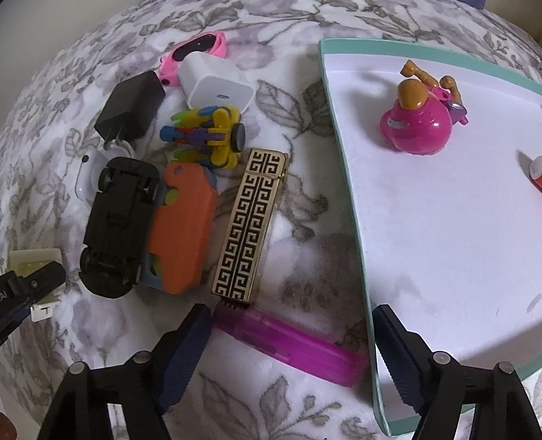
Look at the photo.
1. So how far away from us is the orange case located at [183, 230] in this picture?
(A) 11.9 cm (B) 16.6 cm
A
2. How much distance separates the camera from the upturned black toy car located at [121, 226]?
(A) 5.6 cm (B) 11.1 cm
B
3. Range to the pink watch located at [194, 46]?
(A) 6.0 cm (B) 17.8 cm (C) 30.8 cm (D) 10.3 cm
B
4. I'd like the distance from the camera to the black charger located at [131, 106].
(A) 23.4 cm (B) 13.7 cm (C) 40.2 cm
B
5. i need the depth for the multicoloured toy located at [208, 137]
(A) 11.6 cm (B) 5.7 cm
A
6. What's the camera depth reading for the translucent purple bar located at [293, 345]?
(A) 6.3 cm (B) 10.5 cm
B
7. Does the gold-and-black patterned case located at [250, 226] sit beyond the 30 cm mark from the camera?
(A) Yes (B) No
B
8. Is the white charger located at [216, 84] further away from the camera than the spot at pixel [257, 95]?
(A) No (B) Yes
A
